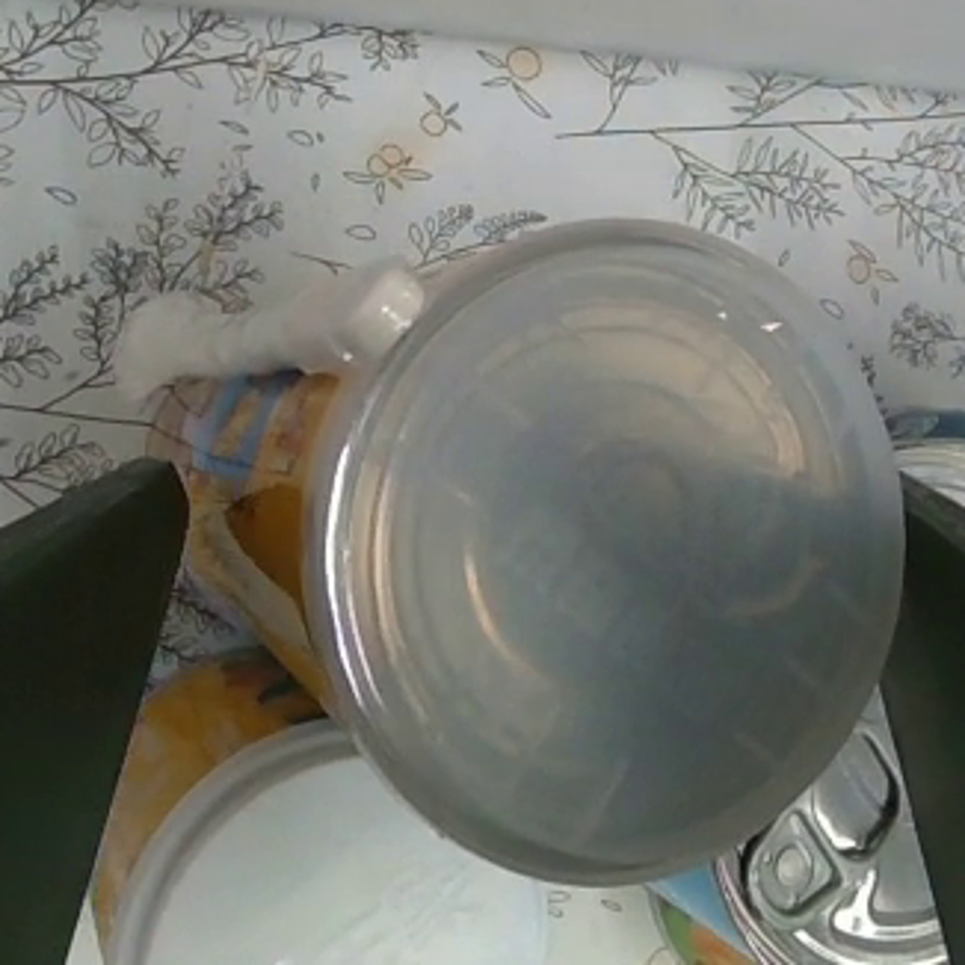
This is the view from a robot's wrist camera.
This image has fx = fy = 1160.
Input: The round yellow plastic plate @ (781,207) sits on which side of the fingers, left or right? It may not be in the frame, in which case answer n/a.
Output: n/a
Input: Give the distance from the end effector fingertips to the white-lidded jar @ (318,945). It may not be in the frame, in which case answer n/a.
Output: 7.4 cm
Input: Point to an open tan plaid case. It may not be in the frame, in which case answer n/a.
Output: n/a
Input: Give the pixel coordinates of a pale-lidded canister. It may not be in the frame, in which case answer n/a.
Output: (599,546)
